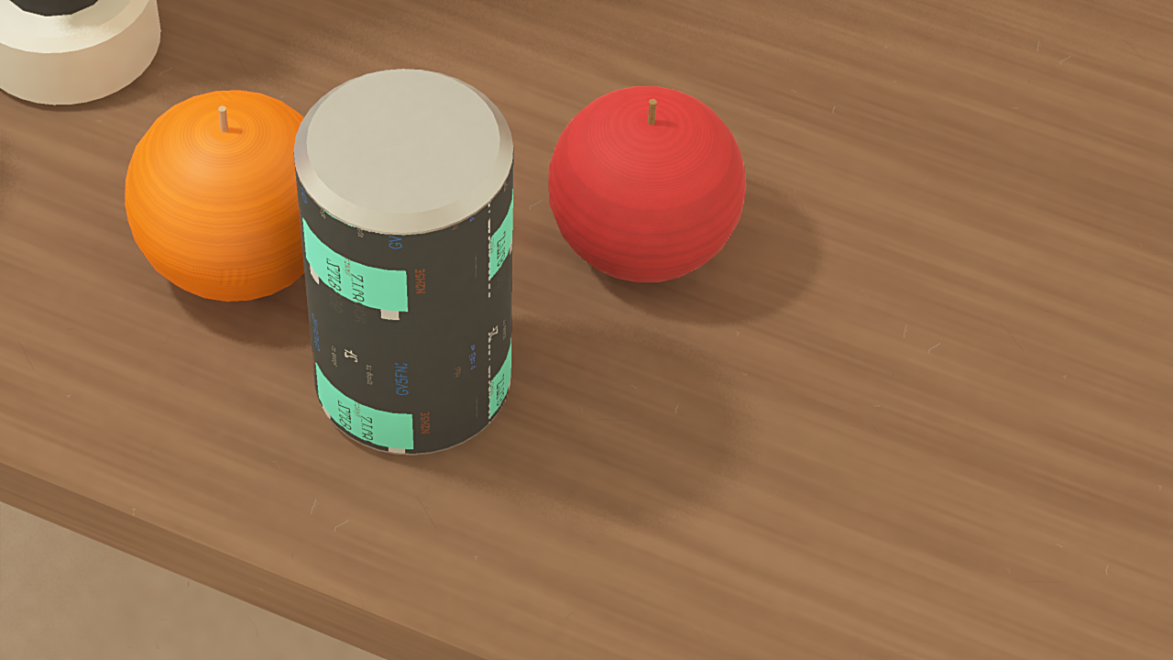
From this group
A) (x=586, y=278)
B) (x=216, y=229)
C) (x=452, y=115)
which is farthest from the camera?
(x=586, y=278)

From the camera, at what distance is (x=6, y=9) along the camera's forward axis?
0.916m

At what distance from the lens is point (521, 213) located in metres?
0.911

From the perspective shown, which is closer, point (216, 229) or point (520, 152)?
point (216, 229)

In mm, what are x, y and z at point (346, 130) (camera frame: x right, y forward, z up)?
(-72, 769, 60)

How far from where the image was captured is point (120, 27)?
36.09 inches

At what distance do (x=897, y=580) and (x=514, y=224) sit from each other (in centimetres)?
19.3

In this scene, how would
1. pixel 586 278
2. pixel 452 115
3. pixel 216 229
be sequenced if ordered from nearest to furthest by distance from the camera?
pixel 452 115, pixel 216 229, pixel 586 278

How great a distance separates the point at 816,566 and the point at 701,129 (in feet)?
0.498

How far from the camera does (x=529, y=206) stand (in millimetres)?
913

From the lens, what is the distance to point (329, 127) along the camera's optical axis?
769 mm

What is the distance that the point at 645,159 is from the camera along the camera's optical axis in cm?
84.7

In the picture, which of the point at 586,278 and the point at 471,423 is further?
the point at 586,278

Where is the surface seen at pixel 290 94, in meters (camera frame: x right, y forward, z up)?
(-0.109, 0.942, 0.087)

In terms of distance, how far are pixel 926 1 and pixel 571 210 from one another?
202 millimetres

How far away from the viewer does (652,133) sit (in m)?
0.852

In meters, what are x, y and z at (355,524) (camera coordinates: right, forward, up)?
(-0.075, 0.828, -0.063)

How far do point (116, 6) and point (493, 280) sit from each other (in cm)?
21.4

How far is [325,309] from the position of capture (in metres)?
0.797

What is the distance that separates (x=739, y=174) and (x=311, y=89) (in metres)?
0.176

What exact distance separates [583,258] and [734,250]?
58 millimetres

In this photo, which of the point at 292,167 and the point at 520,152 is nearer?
the point at 292,167

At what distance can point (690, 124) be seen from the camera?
857 millimetres
